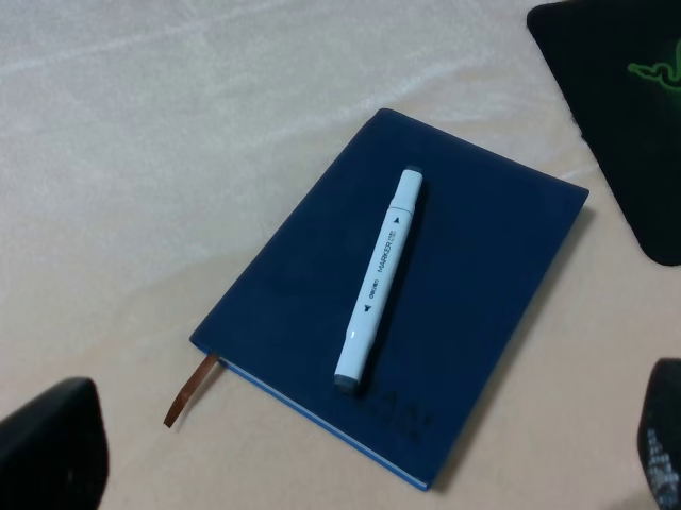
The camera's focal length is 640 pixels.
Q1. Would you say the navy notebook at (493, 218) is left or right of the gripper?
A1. right

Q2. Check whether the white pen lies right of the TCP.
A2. yes

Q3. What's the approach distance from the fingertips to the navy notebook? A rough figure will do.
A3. 11 inches

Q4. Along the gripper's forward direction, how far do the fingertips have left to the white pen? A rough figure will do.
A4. 9 inches

